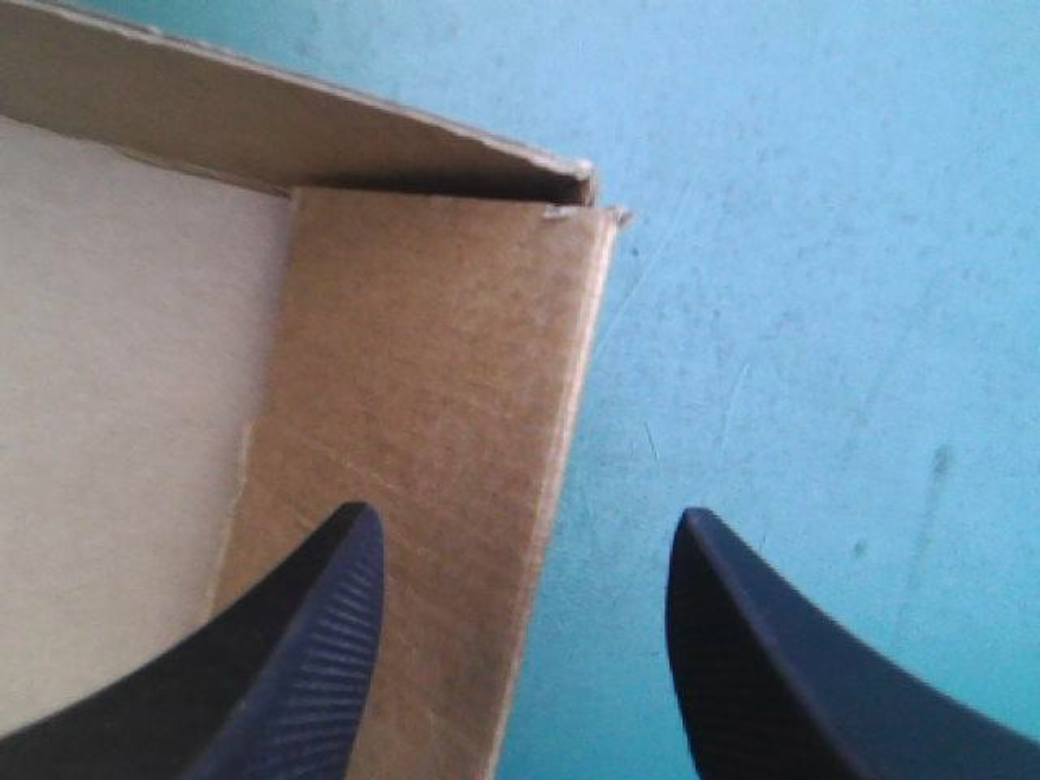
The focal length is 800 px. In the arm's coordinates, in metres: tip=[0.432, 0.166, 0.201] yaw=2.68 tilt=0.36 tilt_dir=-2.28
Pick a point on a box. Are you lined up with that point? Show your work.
Box: at (207, 390)
Spot straight below the gripper: (526, 561)
Gap right in the picture ~ -0.078 m
Gap up in the picture ~ 0.019 m
Picture right, in the arm's axes = (cos(yaw), sin(yaw)) = (cos(2.68), sin(2.68)) = (-0.895, 0.445)
Picture up, in the arm's axes = (-sin(yaw), cos(yaw)) = (-0.445, -0.895)
Move = gap right * picture right + gap up * picture up = -0.078 * (-0.895, 0.445) + 0.019 * (-0.445, -0.895) = (0.061, -0.052) m
Target = tip + move = (0.432, 0.166) + (0.061, -0.052) = (0.493, 0.114) m
Distance to move = sqrt(0.061**2 + (-0.052)**2) = 0.080 m
Lined up (within 0.02 m)? 0.080 >= 0.02, so no
